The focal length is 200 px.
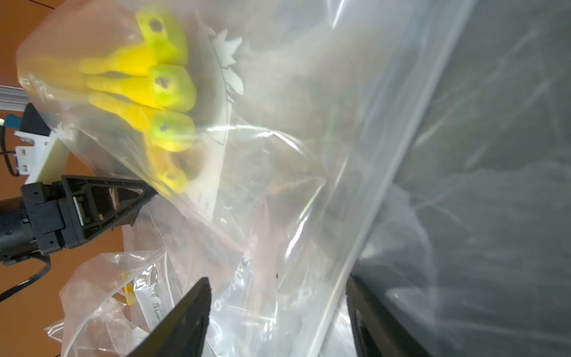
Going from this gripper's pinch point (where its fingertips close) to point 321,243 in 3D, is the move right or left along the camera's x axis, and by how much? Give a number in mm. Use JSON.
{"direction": "right", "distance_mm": 23}

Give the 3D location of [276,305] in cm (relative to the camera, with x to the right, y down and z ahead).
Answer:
(-0.2, 8.5, 13.9)

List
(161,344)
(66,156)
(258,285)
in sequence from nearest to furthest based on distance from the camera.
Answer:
(161,344), (258,285), (66,156)

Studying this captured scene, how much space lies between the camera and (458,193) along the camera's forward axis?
2.75 inches

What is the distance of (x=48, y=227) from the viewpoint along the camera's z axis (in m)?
0.194

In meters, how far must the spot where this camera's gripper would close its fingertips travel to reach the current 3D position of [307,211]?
0.040

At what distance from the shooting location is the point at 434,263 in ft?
0.249

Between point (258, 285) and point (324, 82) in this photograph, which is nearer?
point (324, 82)

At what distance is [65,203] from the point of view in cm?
19.9

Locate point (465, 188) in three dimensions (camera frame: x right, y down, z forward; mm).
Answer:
(64, 5, 69)

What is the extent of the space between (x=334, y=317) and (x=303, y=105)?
110mm

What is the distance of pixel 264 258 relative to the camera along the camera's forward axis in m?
0.145

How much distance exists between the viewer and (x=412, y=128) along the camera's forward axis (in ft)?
0.257

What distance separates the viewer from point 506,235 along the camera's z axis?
0.063m

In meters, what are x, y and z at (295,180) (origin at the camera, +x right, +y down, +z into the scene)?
(0.010, 0.003, 0.121)

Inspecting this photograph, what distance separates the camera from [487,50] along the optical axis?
63 millimetres

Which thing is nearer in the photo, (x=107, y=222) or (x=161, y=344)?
(x=161, y=344)

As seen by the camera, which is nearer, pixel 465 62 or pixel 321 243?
pixel 465 62

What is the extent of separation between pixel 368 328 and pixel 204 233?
178 mm

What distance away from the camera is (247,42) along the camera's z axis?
14.1 centimetres

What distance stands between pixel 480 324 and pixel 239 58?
180mm

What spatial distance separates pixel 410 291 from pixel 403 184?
0.041 m

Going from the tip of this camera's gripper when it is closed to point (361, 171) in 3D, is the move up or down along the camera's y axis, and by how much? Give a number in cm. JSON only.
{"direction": "up", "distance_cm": 5.2}

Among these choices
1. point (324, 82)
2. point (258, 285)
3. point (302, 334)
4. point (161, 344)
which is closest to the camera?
point (161, 344)

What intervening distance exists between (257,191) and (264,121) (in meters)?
0.047

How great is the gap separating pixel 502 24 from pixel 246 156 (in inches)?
5.26

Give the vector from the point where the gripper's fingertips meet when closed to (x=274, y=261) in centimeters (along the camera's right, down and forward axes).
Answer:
(-0.4, 0.6, 4.3)
